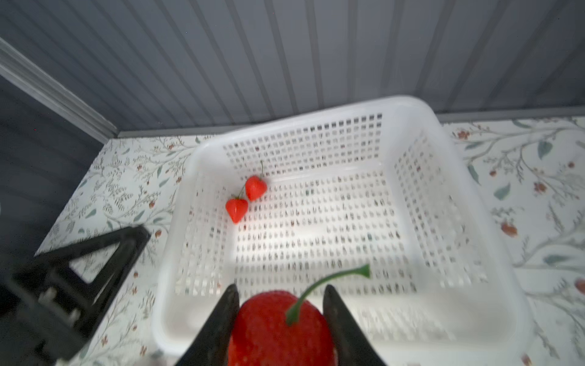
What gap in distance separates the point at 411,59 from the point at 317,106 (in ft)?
0.545

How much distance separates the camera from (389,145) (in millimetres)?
307

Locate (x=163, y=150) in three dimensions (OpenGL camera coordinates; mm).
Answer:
(-307, 70, -526)

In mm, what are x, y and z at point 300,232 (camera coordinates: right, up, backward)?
(27, -80, -333)

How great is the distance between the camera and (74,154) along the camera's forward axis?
55.8 cm

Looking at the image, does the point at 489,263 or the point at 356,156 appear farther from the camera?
the point at 356,156

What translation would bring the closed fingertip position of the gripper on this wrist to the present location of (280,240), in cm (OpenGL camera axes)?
(-0.6, -4.3, -24.1)

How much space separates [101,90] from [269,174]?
471mm

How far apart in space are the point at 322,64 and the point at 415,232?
0.277 metres

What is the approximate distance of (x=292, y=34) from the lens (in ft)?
1.017

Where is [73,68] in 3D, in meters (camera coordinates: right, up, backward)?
(-0.458, 0.226, -0.447)

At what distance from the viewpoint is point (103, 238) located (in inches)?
6.49

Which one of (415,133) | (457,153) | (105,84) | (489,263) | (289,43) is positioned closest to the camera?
(489,263)

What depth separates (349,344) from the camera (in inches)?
2.48

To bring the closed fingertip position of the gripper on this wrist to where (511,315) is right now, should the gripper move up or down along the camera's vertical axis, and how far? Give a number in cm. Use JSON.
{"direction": "down", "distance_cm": 4.6}

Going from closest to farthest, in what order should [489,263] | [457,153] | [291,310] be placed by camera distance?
[291,310]
[489,263]
[457,153]

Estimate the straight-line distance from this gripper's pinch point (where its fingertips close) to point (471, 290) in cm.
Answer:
20.7

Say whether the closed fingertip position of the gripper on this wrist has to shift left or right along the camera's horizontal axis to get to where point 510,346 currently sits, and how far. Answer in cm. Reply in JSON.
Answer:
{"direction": "right", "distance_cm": 16.5}

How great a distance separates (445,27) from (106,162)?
0.775 m

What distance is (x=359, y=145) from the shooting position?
1.031ft

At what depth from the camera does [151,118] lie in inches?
21.75

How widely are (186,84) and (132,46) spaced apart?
0.101 m

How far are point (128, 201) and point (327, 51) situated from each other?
51.0 cm

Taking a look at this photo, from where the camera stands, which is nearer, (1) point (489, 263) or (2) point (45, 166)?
(1) point (489, 263)

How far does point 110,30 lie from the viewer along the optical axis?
1.173 feet

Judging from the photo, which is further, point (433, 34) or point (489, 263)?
point (433, 34)

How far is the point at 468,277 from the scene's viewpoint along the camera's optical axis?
0.197 meters
